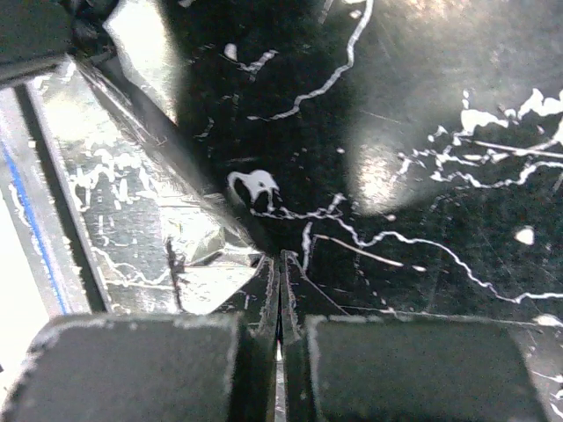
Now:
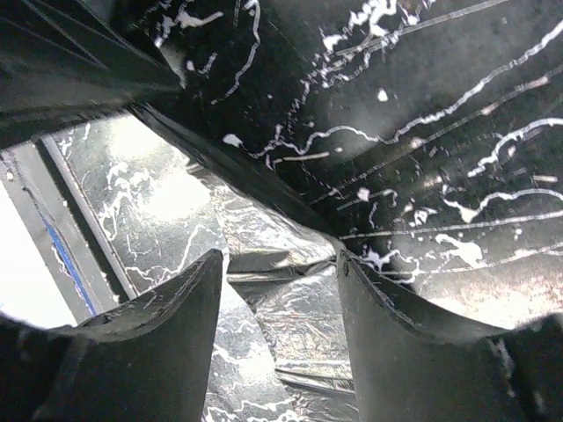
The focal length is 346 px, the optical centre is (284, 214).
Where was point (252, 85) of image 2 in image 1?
[319, 123]
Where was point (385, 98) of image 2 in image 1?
[529, 242]
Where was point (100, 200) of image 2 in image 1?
[75, 162]
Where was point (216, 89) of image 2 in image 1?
[262, 102]
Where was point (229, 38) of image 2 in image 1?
[304, 38]
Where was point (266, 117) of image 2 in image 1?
[324, 175]
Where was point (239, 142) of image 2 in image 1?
[273, 187]
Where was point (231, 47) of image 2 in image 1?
[304, 53]
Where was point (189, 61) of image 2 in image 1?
[231, 45]
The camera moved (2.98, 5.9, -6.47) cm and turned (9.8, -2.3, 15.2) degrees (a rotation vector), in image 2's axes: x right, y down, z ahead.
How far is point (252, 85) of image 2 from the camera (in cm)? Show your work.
Match in image 1: (319, 123)
Lens distortion: small
Corrected for the turn = (319, 123) rotated by (-9.8, 2.3, -15.2) degrees = (315, 176)
Disparity in y = 176 - 85 = 91 px
Pixels from centre = 176 - 214 = -38 px
Depth = (focal length * move down - pixels from centre * move ahead) / disparity = (346 * 5.9 - (-38) * (-6.47)) / 91 = (2041.4 - 245.86) / 91 = 1795.54 / 91 = 19.7 cm
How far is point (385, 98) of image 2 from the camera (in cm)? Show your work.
Match in image 1: (529, 242)
Lens distortion: small
Corrected for the turn = (529, 242) rotated by (-9.8, 2.3, -15.2) degrees = (560, 233)
Disparity in x = 560 - 385 = 175 px
Pixels from centre = 560 - 284 = 276 px
Depth = (focal length * move right - pixels from centre * move ahead) / disparity = (346 * 2.98 - 276 * (-6.47)) / 175 = (1031.08 - (-1785.72)) / 175 = 2816.8 / 175 = 16.1 cm
